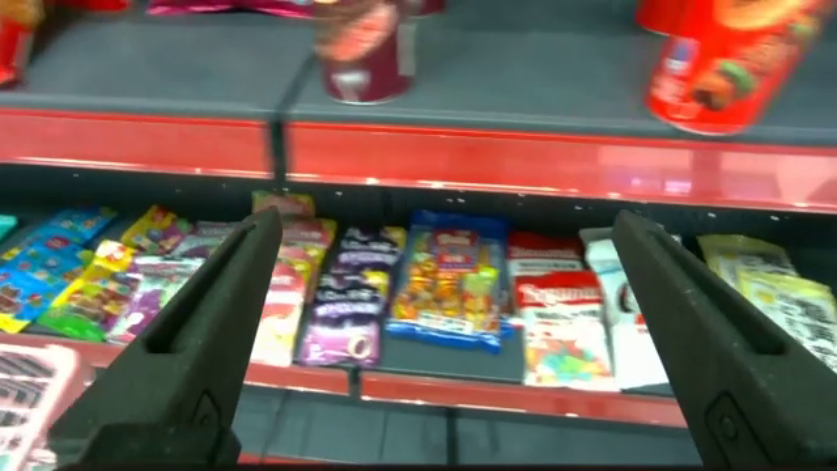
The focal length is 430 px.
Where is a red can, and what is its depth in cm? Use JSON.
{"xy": [734, 51], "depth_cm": 23.2}
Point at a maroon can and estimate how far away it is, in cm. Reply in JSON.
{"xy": [368, 30], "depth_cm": 26.1}
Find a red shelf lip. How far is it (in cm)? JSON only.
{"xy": [599, 168], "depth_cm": 27.2}
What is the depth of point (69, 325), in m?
0.638
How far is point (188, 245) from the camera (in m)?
0.720
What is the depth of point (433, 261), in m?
0.660
